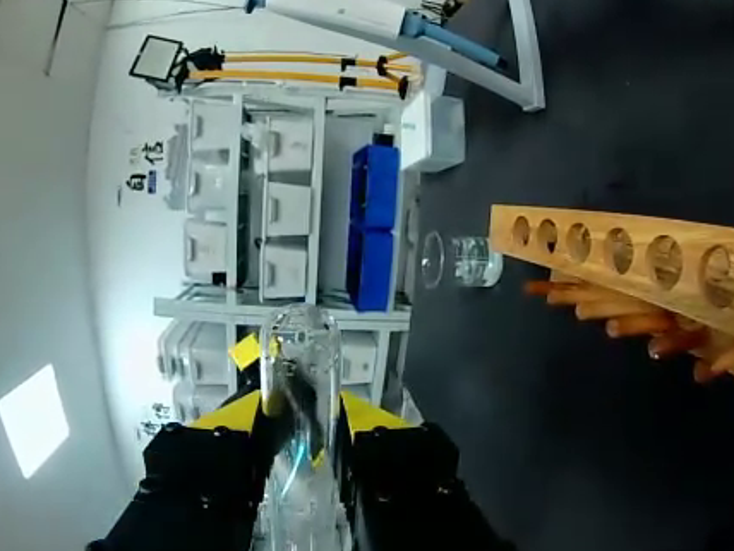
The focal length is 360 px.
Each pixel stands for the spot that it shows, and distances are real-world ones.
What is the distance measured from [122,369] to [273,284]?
1702 millimetres

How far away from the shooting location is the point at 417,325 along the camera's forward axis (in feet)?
2.31

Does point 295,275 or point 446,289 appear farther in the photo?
point 295,275

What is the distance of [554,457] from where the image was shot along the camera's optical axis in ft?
0.87

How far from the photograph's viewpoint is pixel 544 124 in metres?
0.31

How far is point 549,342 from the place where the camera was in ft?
1.01

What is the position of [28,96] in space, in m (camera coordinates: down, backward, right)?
(-1.043, -1.182, -1.887)

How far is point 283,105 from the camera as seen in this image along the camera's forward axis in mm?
1910

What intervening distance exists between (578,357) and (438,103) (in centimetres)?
39.0

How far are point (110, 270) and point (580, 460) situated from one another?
2.81m

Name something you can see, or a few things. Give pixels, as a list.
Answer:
- small clear beaker (472, 263)
- rack (666, 284)

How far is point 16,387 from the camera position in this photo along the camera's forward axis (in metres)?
1.25

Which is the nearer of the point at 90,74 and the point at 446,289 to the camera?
the point at 446,289

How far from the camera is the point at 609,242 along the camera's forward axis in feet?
0.48

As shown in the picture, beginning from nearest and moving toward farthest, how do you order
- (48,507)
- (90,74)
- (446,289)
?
(446,289) < (48,507) < (90,74)

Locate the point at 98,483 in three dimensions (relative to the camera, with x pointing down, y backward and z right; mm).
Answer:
(1860, -2085, -2198)

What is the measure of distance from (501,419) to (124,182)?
2622 millimetres

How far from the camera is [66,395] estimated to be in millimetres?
1814
